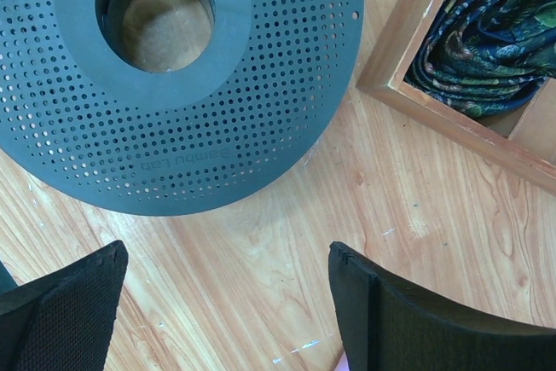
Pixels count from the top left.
The distance from the fingertips to the grey spool near [159, 144] is 7.0 cm.
The forward offset of the wooden tray near [546, 140] from the gripper's fingertips along the gripper's pointing direction is 13.5 cm.
With respect to the fingers, the wooden tray near [546, 140] is located on the right.
